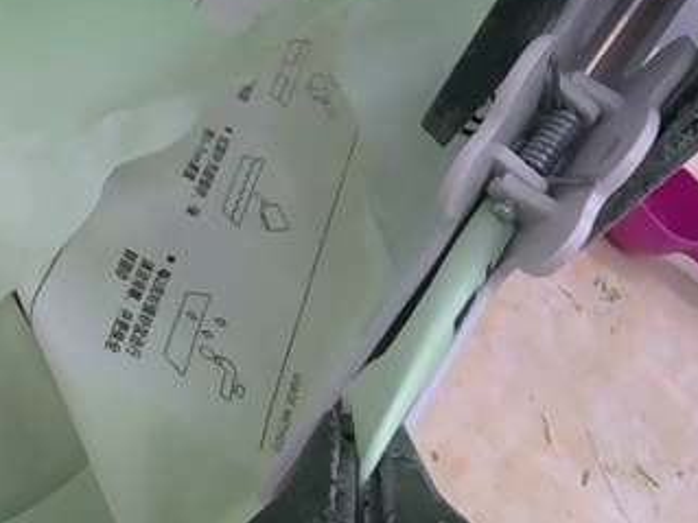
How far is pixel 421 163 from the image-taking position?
0.168m

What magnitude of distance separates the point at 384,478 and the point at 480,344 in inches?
12.30

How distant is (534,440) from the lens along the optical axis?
0.401 metres

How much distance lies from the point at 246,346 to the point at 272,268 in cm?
1.7

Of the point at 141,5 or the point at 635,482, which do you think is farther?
the point at 635,482

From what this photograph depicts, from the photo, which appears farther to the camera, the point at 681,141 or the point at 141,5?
the point at 141,5

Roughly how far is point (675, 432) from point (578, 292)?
85 millimetres

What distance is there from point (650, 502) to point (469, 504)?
106 mm

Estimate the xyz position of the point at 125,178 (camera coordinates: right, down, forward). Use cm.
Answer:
(-4.4, -1.6, 18.8)

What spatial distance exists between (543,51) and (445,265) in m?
0.036

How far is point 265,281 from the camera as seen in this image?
18.7 centimetres

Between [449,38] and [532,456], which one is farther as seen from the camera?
[532,456]

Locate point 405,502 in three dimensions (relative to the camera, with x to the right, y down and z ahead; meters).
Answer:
(0.006, 0.027, 0.104)

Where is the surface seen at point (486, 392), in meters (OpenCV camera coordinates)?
(0.059, 0.057, 0.404)

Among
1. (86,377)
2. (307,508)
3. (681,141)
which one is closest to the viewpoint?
(307,508)

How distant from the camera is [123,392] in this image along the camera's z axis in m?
0.170

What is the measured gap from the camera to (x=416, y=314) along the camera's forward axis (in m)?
0.139

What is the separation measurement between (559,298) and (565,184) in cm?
33.1

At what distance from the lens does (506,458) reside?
387 millimetres

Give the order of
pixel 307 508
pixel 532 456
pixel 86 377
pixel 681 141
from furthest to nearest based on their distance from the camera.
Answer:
pixel 532 456 → pixel 86 377 → pixel 681 141 → pixel 307 508

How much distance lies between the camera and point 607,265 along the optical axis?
1.689ft

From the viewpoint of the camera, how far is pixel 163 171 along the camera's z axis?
0.628ft

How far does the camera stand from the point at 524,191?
15.0 cm
